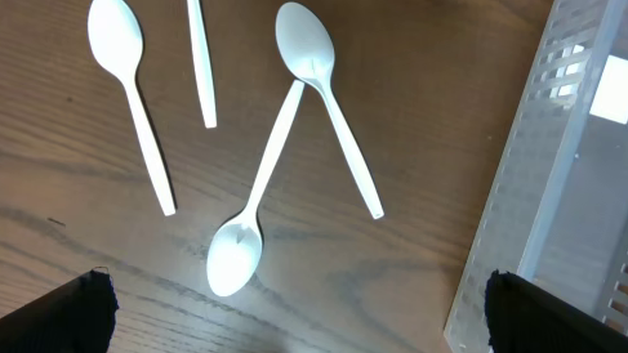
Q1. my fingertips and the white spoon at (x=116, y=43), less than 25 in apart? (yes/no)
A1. yes

